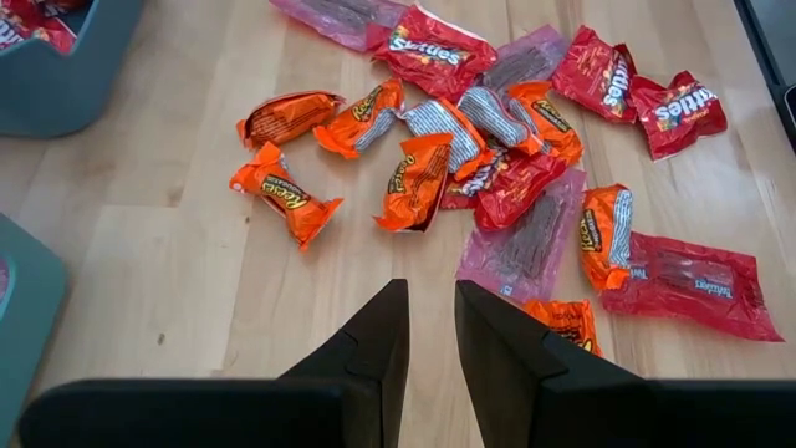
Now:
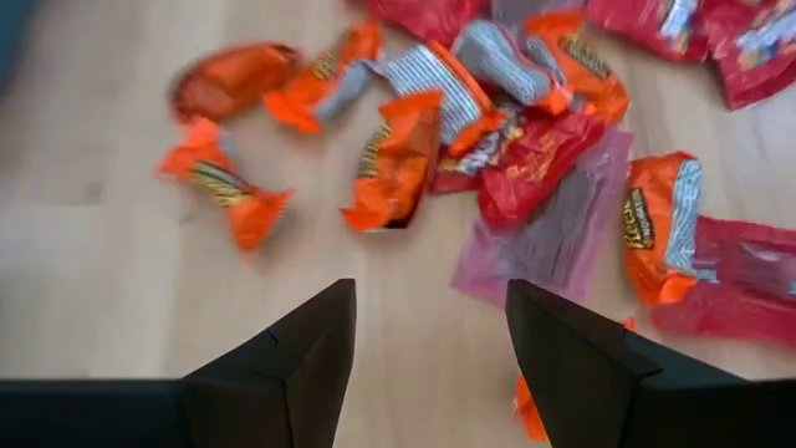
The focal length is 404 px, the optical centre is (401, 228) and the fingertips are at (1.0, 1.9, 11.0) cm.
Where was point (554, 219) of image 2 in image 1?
[530, 230]
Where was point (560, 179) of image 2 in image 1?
[534, 201]
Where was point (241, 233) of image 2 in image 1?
[300, 230]
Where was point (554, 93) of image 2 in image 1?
[529, 140]
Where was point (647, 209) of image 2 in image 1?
[596, 224]
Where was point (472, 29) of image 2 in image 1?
[470, 91]
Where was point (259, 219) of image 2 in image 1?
[315, 220]
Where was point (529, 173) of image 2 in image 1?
[512, 196]
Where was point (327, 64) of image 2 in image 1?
[363, 109]
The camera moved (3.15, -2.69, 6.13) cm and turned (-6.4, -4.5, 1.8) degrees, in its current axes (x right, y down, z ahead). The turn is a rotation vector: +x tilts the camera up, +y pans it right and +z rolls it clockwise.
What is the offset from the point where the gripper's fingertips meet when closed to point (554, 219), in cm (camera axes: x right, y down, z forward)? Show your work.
Same point in image 1: (530, 230)
Lens distortion: small
With the camera's turn undone = (530, 230) rotated by (6.4, 4.5, -1.8) degrees = (566, 179)
Disparity in y = 179 - 219 = -40 px
Pixels from centre = 179 - 228 = -49 px
Depth = (focal length * move down - pixels from centre * move ahead) / disparity = (404 * (-2.69) - (-49) * 6.13) / (-40) = (-1086.76 - (-300.37)) / (-40) = -786.39 / (-40) = 19.7 cm
Right of the camera = (x - centre x) * depth / focal length = (554 - 401) * 19.7 / 404 = 7.5 cm
Down from the camera = (y - centre y) * depth / focal length = (219 - 228) * 19.7 / 404 = -0.4 cm
Offset = (right, down, depth) - fingertips = (7.5, -0.4, 19.7) - (1.0, 1.9, 11.0) = (6.5, -2.3, 8.7) cm
Is that point where the fingertips would close? no
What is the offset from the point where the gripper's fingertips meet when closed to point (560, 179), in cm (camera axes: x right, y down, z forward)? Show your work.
Same point in image 1: (534, 201)
Lens distortion: small
With the camera's turn undone = (534, 201) rotated by (6.4, 4.5, -1.8) degrees = (571, 149)
Disparity in y = 149 - 179 = -30 px
Pixels from centre = 149 - 228 = -79 px
Depth = (focal length * move down - pixels from centre * move ahead) / disparity = (404 * (-2.69) - (-79) * 6.13) / (-30) = (-1086.76 - (-484.27)) / (-30) = -602.49 / (-30) = 20.1 cm
Right of the camera = (x - centre x) * depth / focal length = (560 - 401) * 20.1 / 404 = 7.9 cm
Down from the camera = (y - centre y) * depth / focal length = (179 - 228) * 20.1 / 404 = -2.4 cm
Offset = (right, down, depth) - fingertips = (7.9, -2.4, 20.1) - (1.0, 1.9, 11.0) = (6.9, -4.3, 9.1) cm
Is that point where the fingertips would close? no
